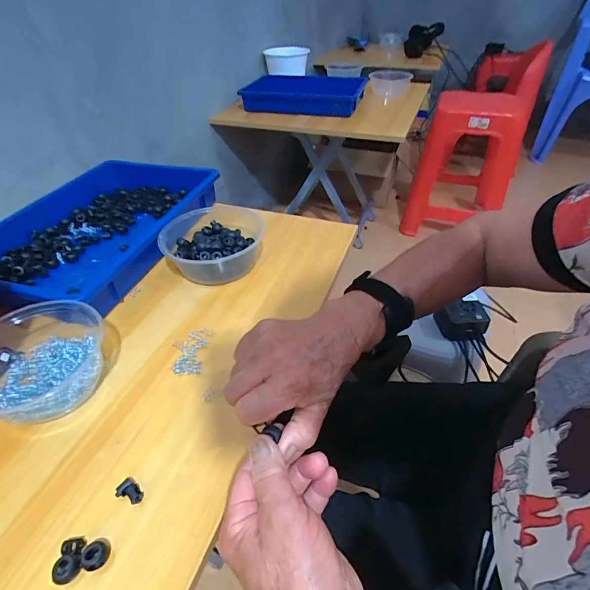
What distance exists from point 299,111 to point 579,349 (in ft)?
3.446

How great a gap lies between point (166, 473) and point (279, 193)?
1.318 meters

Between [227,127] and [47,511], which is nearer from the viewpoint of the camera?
[47,511]

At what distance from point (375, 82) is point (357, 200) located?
1.671 ft

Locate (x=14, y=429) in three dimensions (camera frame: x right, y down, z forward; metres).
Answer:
(-0.268, 0.128, 0.343)

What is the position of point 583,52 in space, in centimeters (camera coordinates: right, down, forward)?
(126.5, -106.1, 157.3)

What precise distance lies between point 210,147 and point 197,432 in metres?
1.010

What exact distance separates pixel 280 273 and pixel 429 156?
1046 mm

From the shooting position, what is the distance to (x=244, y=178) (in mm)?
1327

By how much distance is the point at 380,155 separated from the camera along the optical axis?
5.076ft

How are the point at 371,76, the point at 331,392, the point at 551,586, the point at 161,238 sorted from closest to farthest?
the point at 551,586 → the point at 331,392 → the point at 161,238 → the point at 371,76

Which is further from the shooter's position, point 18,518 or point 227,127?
point 227,127

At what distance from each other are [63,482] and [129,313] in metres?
0.208

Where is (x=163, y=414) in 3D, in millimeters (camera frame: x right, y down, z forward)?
(-130, 118, 355)

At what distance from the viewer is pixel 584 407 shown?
20.0 centimetres

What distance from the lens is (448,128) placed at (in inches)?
48.38

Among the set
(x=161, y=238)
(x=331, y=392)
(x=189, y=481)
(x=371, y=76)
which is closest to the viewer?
(x=331, y=392)

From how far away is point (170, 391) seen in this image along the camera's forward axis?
0.376 m

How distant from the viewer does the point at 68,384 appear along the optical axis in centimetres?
36.2

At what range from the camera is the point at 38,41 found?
642 millimetres

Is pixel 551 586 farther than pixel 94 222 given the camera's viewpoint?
No

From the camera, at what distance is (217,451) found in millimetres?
330

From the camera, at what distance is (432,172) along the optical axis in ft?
4.459
